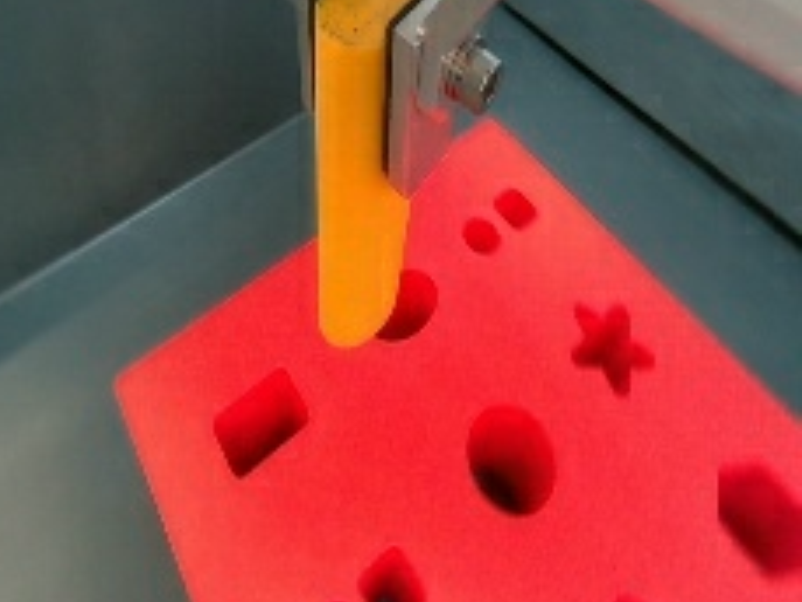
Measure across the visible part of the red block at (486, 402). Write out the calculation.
Real size ~ 27.6 cm
Endpoints: (124, 402), (779, 402)
Size in pixels = 779 - 124 = 655 px
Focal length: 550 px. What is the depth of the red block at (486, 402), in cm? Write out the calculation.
Distance = focal length * real size / size in pixels = 550 * 27.6 / 655 = 23.2 cm
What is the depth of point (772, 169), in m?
0.344
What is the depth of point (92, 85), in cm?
30.4
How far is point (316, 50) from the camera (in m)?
0.130
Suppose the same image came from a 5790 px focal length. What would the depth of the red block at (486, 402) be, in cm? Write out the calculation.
Distance = focal length * real size / size in pixels = 5790 * 27.6 / 655 = 244.0 cm
